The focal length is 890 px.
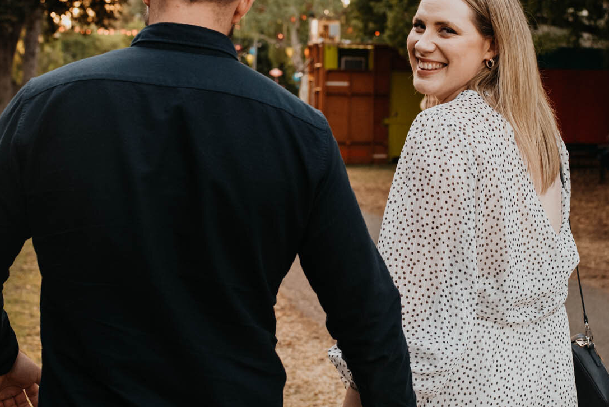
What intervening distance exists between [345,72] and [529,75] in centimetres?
2414

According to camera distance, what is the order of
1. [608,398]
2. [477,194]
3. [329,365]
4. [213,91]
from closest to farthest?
[213,91] < [477,194] < [608,398] < [329,365]

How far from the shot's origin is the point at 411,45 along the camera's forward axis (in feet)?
7.94

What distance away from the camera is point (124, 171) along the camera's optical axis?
1.63 meters

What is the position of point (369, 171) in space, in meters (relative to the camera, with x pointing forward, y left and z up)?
(24.54, -1.80, 0.89)

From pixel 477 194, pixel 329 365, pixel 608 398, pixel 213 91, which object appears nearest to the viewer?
pixel 213 91

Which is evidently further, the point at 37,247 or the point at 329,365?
the point at 329,365

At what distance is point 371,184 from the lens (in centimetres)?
2041

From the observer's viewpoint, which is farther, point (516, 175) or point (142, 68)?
point (516, 175)

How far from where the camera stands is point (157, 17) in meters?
1.75

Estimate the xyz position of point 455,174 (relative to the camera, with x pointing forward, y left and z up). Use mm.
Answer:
(2002, -343, 66)

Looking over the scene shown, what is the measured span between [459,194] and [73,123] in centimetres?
85

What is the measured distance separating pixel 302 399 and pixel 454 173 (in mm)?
3941

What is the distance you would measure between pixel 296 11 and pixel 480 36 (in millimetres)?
52980

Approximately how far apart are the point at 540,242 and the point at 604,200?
15829 millimetres

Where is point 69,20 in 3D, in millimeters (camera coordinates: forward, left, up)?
(25968, 6665, 5228)

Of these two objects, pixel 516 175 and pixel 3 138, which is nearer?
pixel 3 138

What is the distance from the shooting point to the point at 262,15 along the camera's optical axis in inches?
2205

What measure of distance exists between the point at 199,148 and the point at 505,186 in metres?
0.82

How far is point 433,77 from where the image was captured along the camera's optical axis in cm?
236

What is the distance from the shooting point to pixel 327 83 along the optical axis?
2612 cm

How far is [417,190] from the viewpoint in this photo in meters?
2.02

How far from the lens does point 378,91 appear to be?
26.4 m
